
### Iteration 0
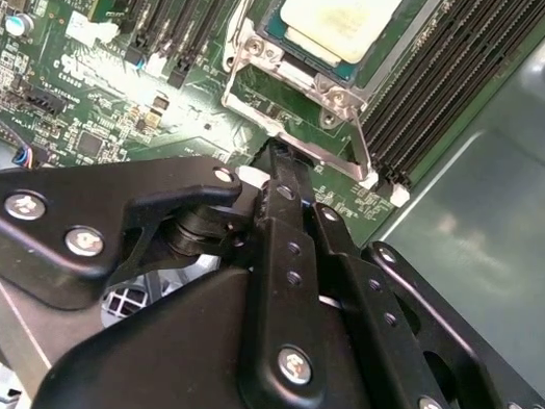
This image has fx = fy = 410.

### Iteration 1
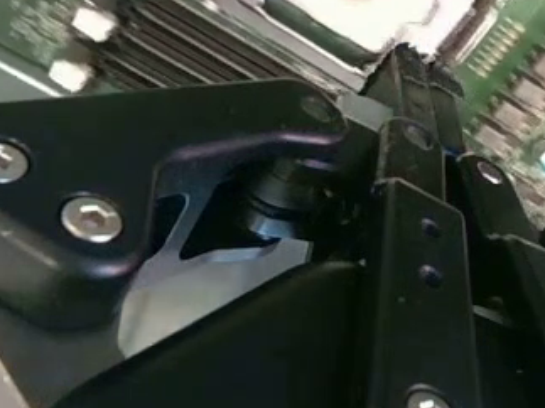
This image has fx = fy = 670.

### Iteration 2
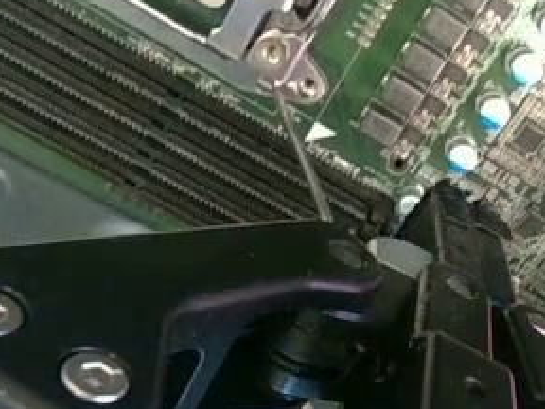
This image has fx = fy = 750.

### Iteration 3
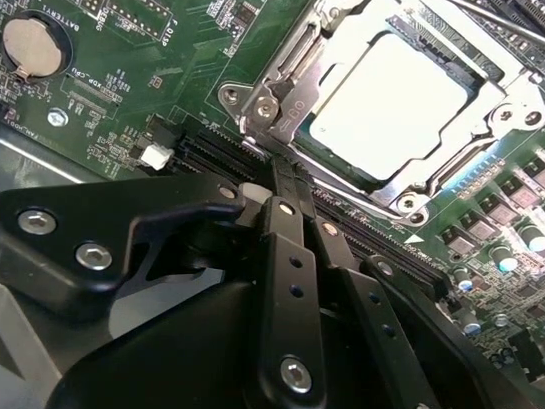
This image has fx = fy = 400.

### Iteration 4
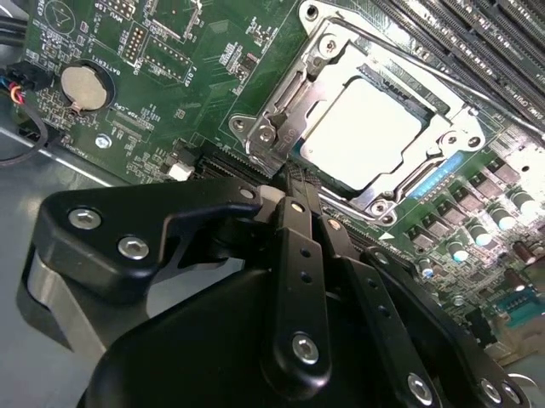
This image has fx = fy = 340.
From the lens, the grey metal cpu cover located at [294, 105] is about 0.145 meters away.
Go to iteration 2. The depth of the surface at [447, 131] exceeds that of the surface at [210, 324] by 0.112 meters.
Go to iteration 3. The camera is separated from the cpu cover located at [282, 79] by 0.135 meters.
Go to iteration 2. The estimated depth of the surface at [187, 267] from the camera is 0.094 meters.
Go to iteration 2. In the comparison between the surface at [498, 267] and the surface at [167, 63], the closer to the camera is the surface at [498, 267].
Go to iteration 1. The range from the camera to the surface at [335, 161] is 0.111 meters.
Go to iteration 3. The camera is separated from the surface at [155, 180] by 0.099 meters.
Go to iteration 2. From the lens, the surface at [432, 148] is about 0.207 meters away.
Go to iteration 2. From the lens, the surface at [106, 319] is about 0.080 meters away.
